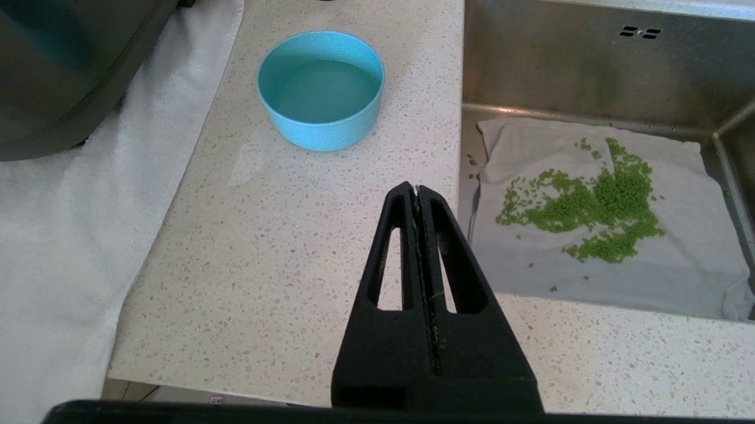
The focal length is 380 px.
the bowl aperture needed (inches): 4.1
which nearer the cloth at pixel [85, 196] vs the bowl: cloth
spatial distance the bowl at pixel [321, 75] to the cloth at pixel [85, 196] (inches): 8.8
